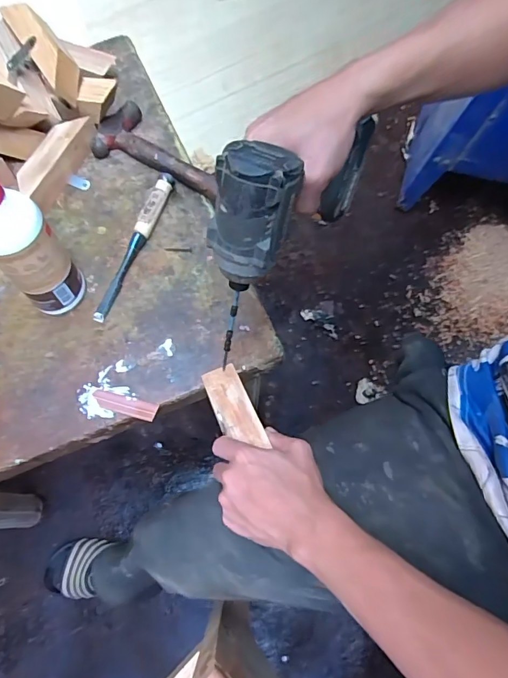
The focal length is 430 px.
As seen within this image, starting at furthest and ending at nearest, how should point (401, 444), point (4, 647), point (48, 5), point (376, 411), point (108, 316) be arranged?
point (48, 5), point (4, 647), point (108, 316), point (376, 411), point (401, 444)

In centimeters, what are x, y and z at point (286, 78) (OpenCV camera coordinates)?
(8.3, -73.3, 132.0)

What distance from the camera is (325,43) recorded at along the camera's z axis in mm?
1339

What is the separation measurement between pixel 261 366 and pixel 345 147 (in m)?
0.248

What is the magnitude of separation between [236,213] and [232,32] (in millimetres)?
1130

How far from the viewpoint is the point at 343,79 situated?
35.3 cm

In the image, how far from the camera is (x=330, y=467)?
1.428 ft

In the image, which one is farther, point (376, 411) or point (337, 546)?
point (376, 411)

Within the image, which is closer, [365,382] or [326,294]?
[365,382]

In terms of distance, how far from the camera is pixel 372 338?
1109mm

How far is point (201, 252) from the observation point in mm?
575

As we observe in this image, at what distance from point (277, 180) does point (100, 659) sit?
0.980 metres

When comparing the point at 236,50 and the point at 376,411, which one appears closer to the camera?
the point at 376,411

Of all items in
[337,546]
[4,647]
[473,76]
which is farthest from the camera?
[4,647]

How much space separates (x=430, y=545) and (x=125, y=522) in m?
0.722

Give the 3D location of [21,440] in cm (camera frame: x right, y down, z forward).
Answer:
(-27.2, 11.9, 47.3)

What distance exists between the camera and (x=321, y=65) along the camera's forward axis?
1367 mm

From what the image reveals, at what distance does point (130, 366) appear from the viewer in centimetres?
50.7

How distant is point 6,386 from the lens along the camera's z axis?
19.49 inches

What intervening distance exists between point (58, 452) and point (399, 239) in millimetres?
1041

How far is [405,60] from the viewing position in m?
0.349

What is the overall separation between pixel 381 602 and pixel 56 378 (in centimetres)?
41.0

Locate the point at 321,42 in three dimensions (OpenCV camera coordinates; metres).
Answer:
(0.183, -0.828, 1.327)
